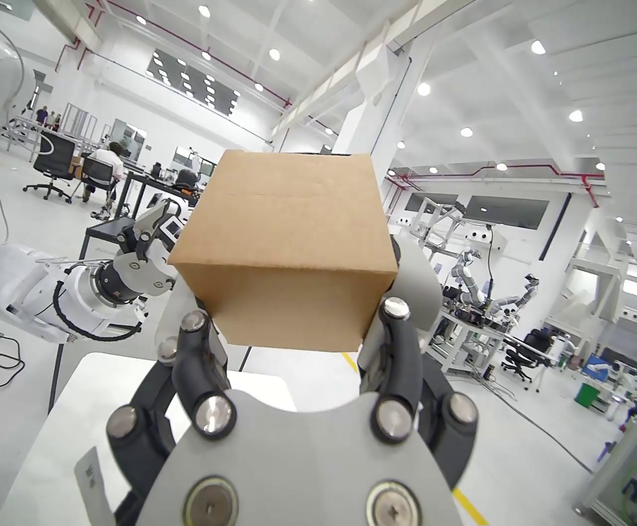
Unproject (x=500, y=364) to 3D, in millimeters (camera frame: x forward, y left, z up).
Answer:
(4581, -3829, -2190)

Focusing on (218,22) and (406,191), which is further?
(406,191)

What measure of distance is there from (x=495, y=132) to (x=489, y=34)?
1.941 m

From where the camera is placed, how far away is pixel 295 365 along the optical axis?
221.9 centimetres

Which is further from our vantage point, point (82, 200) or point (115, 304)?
point (82, 200)

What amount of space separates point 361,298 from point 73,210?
4.378 m

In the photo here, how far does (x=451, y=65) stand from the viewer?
3446mm

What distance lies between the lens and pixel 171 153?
19.290 ft

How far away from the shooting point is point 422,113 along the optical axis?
446.8 cm

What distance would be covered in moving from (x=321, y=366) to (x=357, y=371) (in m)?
0.449

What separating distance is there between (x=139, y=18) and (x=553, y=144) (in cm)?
842.0

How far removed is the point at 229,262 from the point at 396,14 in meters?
5.080

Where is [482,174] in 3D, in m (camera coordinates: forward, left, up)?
(5.313, -3.971, 1.880)

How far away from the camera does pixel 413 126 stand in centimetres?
492.6

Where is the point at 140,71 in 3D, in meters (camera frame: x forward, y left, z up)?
(5.199, 3.963, 4.295)

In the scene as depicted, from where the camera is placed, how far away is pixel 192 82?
19.210 ft

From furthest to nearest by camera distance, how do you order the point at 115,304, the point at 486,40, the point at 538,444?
the point at 486,40 → the point at 538,444 → the point at 115,304

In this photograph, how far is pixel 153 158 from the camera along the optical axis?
5.676 metres

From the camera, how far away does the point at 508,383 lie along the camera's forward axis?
12.443ft

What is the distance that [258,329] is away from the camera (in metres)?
0.115

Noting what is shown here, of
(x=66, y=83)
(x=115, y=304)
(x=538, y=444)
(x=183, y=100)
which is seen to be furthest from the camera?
(x=183, y=100)

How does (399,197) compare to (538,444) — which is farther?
(399,197)

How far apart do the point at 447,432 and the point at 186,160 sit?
7149mm
